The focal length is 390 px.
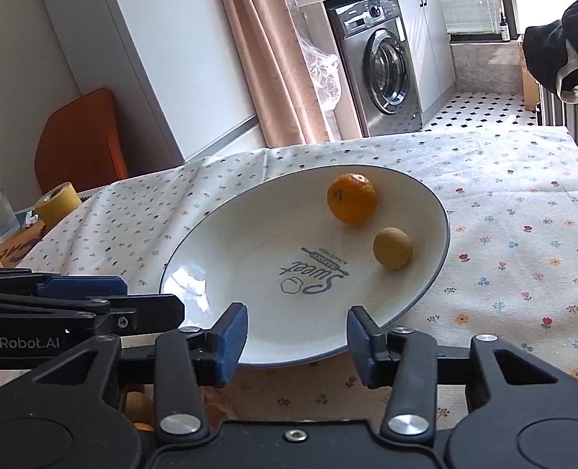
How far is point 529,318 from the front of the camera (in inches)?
7.60

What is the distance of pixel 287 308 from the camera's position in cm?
26.5

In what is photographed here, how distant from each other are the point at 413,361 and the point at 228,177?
0.440 metres

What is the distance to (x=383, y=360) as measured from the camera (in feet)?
0.306

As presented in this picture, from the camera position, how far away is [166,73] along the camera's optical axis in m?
0.999

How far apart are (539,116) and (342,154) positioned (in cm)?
93.6

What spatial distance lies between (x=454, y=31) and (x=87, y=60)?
237.0cm

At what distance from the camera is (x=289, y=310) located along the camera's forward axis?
264 mm

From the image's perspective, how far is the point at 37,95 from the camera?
1162 millimetres

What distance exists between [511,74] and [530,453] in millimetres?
2828

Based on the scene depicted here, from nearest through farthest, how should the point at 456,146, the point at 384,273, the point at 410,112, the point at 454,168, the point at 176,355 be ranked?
the point at 176,355, the point at 384,273, the point at 454,168, the point at 456,146, the point at 410,112

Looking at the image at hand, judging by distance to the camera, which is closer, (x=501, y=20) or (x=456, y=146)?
(x=456, y=146)

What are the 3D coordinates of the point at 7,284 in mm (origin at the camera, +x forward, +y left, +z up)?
(181, 163, -30)

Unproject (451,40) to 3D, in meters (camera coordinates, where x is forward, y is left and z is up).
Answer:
(2.305, -1.140, 1.354)

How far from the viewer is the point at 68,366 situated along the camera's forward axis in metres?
0.074

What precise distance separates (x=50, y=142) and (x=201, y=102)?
612 millimetres

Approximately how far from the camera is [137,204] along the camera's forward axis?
534 millimetres

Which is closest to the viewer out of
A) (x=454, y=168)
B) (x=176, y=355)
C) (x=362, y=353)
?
(x=176, y=355)

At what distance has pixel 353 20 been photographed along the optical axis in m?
1.515

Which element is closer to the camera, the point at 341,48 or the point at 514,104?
the point at 341,48

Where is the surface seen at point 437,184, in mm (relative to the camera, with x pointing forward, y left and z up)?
(335, -135, 45)

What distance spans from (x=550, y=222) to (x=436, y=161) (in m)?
0.151
